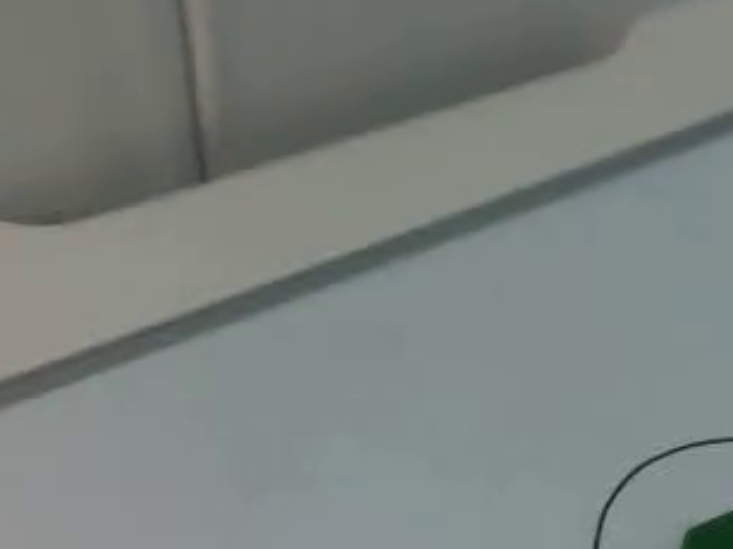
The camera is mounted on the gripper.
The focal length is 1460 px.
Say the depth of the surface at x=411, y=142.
0.785 metres
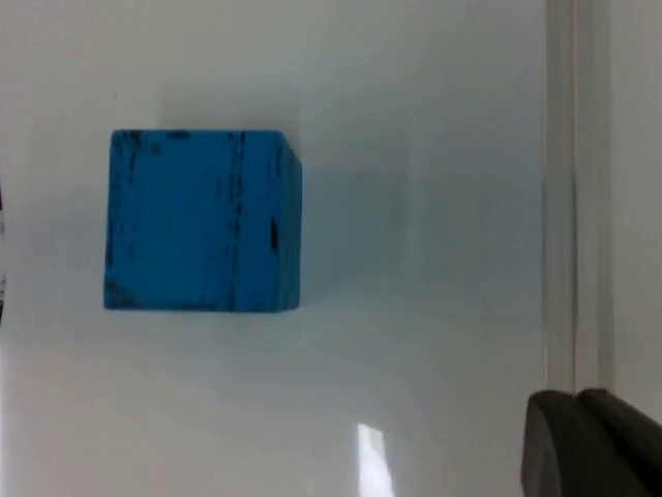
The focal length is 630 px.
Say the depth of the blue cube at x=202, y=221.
0.175 metres
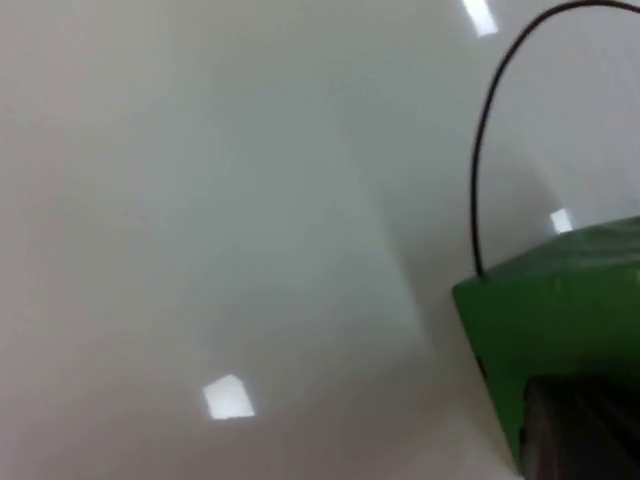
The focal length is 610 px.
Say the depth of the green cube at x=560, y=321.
0.118 metres
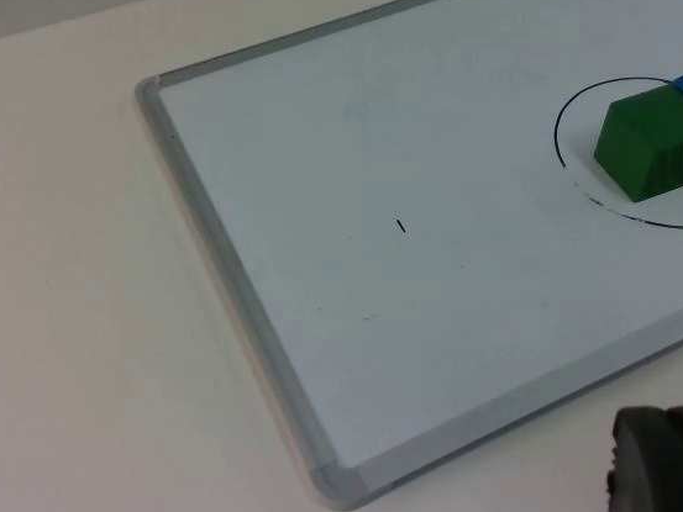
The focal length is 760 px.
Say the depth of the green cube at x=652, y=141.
0.466 metres
